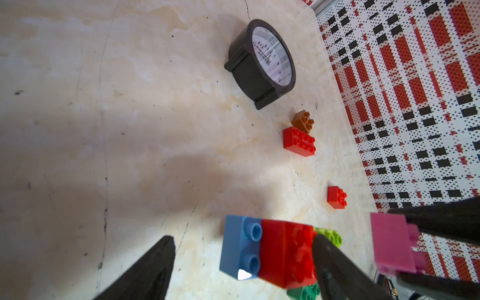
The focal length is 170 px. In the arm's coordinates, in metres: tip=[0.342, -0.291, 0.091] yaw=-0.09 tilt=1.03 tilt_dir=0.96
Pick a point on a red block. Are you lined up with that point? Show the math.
Red block: pixel (286, 249)
Going straight down, the gripper lands at: (235, 242)
Error right in the picture ≈ 0.022 m
Error up in the picture ≈ -0.003 m
Picture right, in the arm's axes = (cos(yaw), sin(yaw)) = (cos(-0.09), sin(-0.09)) = (0.996, -0.090)
Picture up, in the arm's axes = (-sin(yaw), cos(yaw)) = (0.090, 0.996)
Move = error right × picture right + error up × picture up = 0.022 × (0.996, -0.090) + (-0.003) × (0.090, 0.996) = (0.022, -0.005) m
Target = tip + move = (0.342, -0.291) + (0.022, -0.005) = (0.364, -0.296) m
Length of the move = √(0.022² + (-0.005)²) = 0.023 m
Lined up (within 0.02 m)? 0.023 ≥ 0.02, so no
